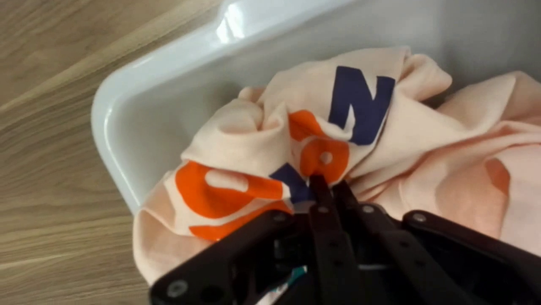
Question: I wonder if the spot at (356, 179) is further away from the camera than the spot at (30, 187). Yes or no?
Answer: No.

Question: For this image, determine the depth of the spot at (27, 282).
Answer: 43.3 cm.

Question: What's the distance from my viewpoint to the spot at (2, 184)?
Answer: 36.6 cm.

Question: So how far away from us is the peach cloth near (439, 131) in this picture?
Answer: 14.4 cm.

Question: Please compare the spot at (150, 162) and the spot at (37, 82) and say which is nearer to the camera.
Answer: The spot at (150, 162).

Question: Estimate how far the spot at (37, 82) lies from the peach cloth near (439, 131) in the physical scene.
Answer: 33.8 cm.

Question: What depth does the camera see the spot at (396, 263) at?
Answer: 8.9 cm.

